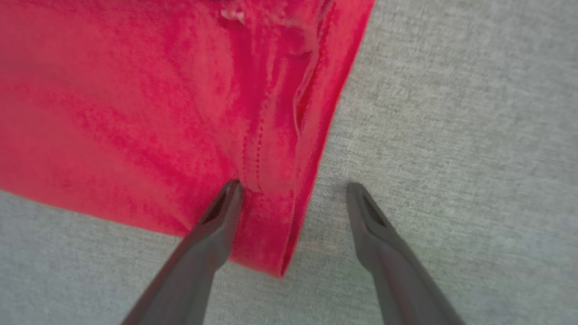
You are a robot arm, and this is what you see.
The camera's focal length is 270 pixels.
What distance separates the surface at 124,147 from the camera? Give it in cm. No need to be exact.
approximately 10 centimetres

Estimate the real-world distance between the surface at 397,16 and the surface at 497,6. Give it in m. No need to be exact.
approximately 0.03 metres

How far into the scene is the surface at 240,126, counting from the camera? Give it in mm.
approximately 91 millimetres

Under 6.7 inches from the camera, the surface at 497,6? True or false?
true

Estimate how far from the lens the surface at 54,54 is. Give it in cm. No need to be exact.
approximately 9 centimetres

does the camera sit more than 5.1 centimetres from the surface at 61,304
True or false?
true

